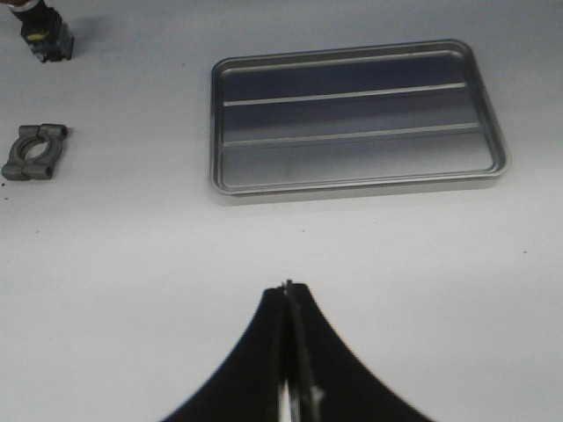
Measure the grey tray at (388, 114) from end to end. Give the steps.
True size ≈ 23.5 cm
Edge pixels: (212, 126), (491, 108)
Apparent size = √((491 − 212)² + (126 − 108)²) = 280 px
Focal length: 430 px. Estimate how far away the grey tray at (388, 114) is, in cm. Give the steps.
Depth = focal length × true size / apparent size = 430 × 23.5 / 280 = 36.1 cm
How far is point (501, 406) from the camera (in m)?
0.27
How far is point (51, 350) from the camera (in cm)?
30.1
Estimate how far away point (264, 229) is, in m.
0.33
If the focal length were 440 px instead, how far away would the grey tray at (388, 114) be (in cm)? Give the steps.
Depth = focal length × true size / apparent size = 440 × 23.5 / 280 = 36.9 cm
